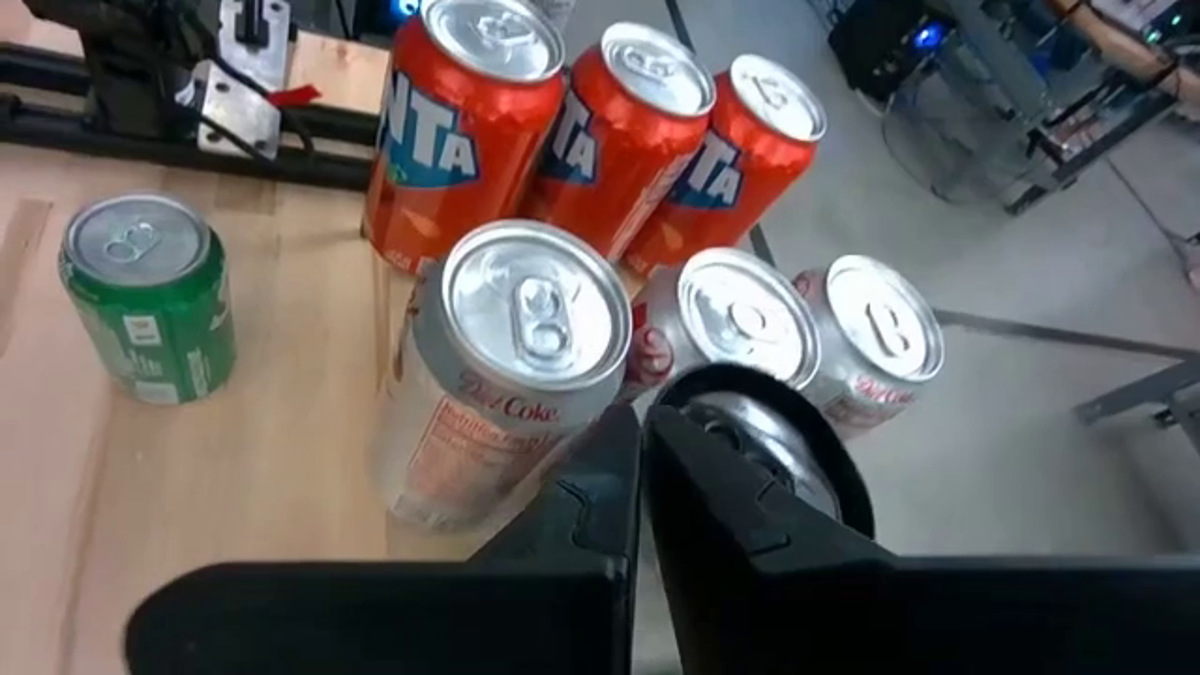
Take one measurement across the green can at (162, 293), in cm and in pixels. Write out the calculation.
True size ≈ 7.0 cm
Endpoints: (87, 331), (224, 262)
Apparent size = sqrt((224 - 87)^2 + (331 - 262)^2) = 153 px
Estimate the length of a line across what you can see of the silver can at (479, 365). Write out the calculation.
True size ≈ 5.5 cm
Endpoints: (413, 294), (553, 445)
Apparent size = sqrt((553 - 413)^2 + (445 - 294)^2) = 206 px
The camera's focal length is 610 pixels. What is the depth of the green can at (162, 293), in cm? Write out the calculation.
Distance from the camera = focal length * true size / apparent size = 610 * 7.0 / 153 = 27.9 cm
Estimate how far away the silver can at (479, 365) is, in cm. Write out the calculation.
Distance from the camera = focal length * true size / apparent size = 610 * 5.5 / 206 = 16.3 cm
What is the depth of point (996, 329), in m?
2.340
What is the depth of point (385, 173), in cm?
25.1
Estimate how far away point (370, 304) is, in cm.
44.0
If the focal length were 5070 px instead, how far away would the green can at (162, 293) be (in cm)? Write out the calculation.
Distance from the camera = focal length * true size / apparent size = 5070 * 7.0 / 153 = 232.0 cm
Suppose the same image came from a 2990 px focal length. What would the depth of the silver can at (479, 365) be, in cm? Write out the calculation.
Distance from the camera = focal length * true size / apparent size = 2990 * 5.5 / 206 = 79.8 cm
